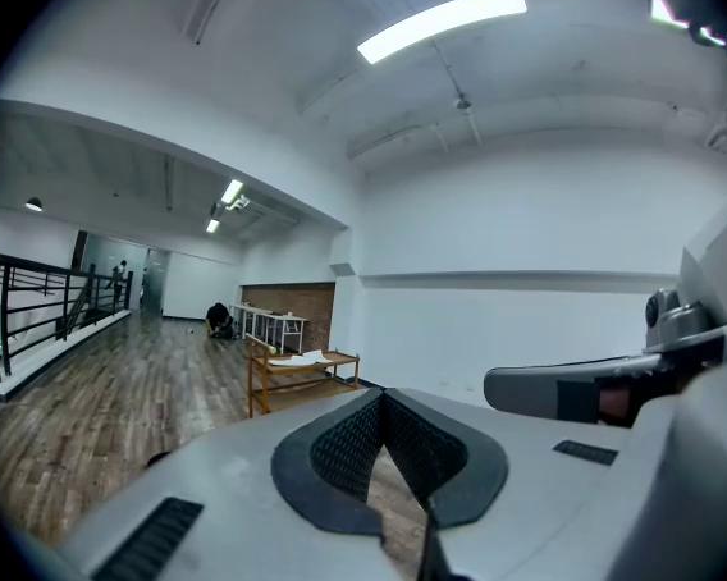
Which is more close to camera, pixel 494,159 or the rack at 301,369?
rack at 301,369
What is the depth value of pixel 234,334? Use m. Digits only.
4.22
Between pixel 353,225 and pixel 218,183, which is at greater depth?
pixel 218,183
